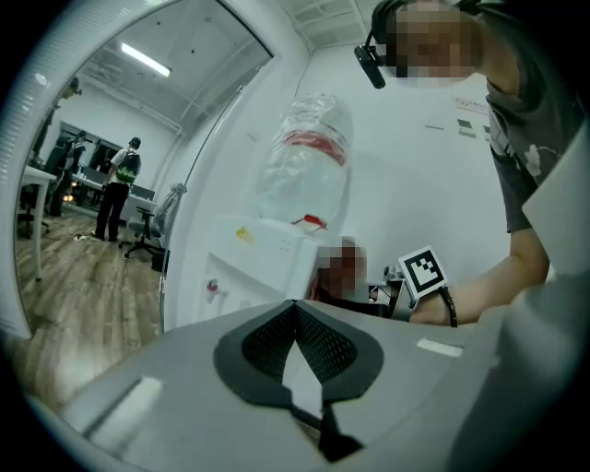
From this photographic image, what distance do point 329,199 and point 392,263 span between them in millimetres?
274

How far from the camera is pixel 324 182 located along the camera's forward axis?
0.318 metres

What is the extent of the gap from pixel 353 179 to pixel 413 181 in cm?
21.3

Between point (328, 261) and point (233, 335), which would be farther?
point (328, 261)

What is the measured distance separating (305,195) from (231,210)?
0.531 m

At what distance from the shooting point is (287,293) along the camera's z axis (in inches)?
8.11

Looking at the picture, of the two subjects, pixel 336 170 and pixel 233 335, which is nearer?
pixel 233 335

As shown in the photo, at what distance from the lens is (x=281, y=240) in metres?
0.227

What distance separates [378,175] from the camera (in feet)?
1.427

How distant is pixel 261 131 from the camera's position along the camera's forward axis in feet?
2.554

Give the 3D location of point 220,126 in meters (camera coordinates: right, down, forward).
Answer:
(-0.427, -0.619, 0.622)

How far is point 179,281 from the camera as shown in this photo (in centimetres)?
61.7

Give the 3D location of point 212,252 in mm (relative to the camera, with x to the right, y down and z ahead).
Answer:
(-192, 41, 294)

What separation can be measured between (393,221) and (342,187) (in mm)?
199

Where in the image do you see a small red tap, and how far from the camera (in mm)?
[213, 289], 266 mm

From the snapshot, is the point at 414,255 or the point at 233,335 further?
the point at 414,255

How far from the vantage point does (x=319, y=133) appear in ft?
0.990

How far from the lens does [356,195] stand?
1.526 feet

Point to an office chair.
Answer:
(147, 231)
